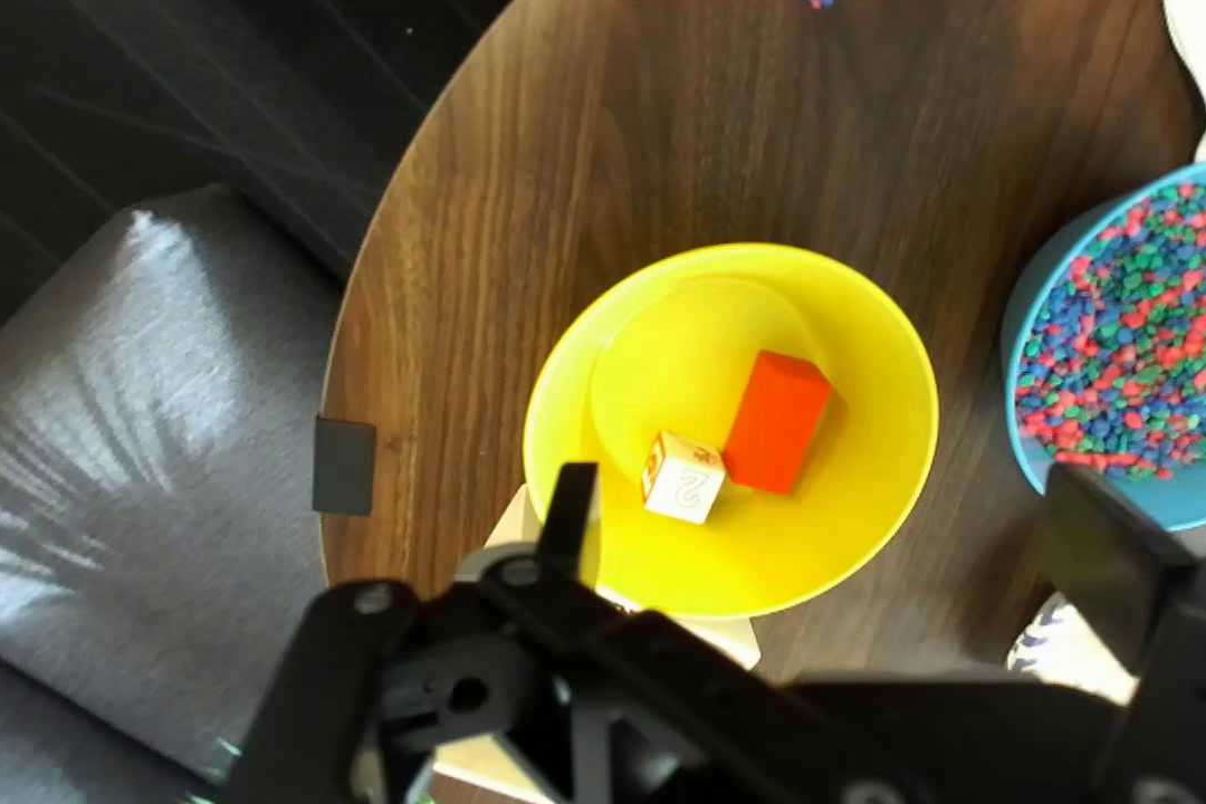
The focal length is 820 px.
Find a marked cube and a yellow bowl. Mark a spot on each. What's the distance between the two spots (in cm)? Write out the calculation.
Marked cube: pixel (685, 480), depth ≈ 38.4 cm
Yellow bowl: pixel (692, 346), depth ≈ 39.1 cm
Difference in the image plane ≈ 6.4 cm
Depth difference = 39.1 - 38.4 = 0.7 cm
Distance = √(difference in the image plane² + depth difference²) = √(6.4² + 0.7²) = 6.4 cm
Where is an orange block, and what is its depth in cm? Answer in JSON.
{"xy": [775, 424], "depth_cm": 37.8}
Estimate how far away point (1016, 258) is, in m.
0.40
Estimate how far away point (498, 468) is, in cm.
41.3
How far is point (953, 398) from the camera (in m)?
0.42
